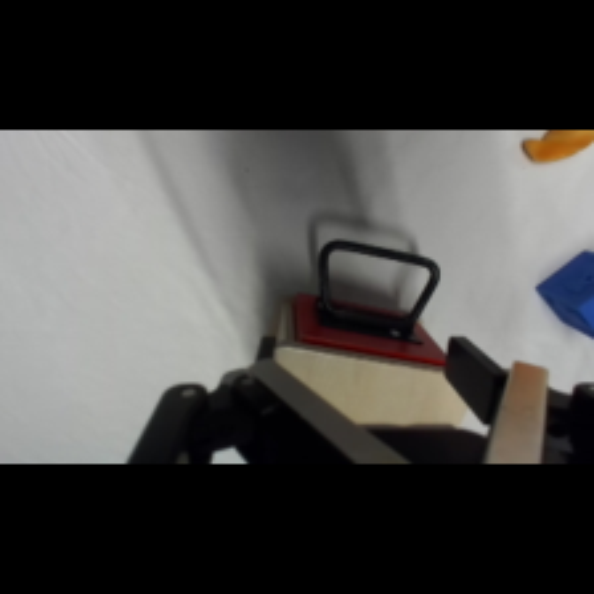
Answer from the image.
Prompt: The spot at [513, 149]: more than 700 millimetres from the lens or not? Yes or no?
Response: no

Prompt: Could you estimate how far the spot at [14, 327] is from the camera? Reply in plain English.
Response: I'd say 328 millimetres.

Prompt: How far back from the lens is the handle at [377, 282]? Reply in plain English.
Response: It's about 320 millimetres away.

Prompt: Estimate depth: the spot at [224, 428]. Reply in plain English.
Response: Roughly 103 millimetres from the viewpoint.

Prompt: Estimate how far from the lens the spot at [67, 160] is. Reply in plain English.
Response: It's 274 millimetres away.

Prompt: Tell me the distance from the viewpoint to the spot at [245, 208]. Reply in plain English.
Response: It's 292 millimetres away.

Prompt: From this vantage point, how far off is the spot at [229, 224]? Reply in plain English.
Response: The camera is 297 millimetres from the spot at [229, 224].

